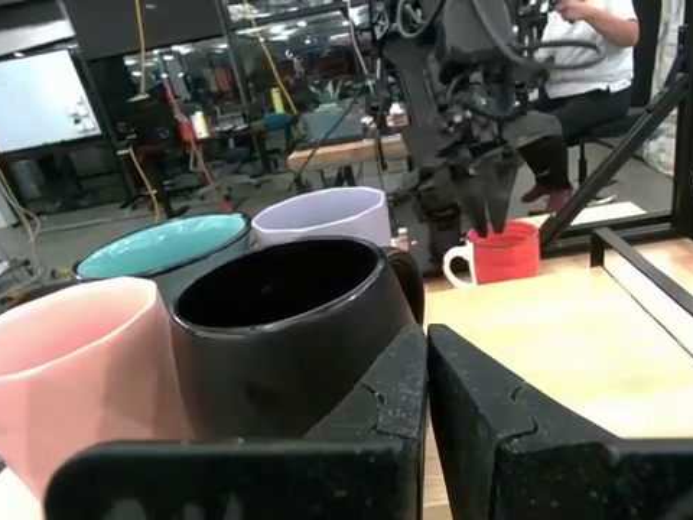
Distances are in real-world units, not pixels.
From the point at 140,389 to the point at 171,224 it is 181 mm.
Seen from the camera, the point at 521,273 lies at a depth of 561 mm.
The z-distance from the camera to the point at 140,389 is 207 mm.
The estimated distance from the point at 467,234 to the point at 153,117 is 4205 mm.
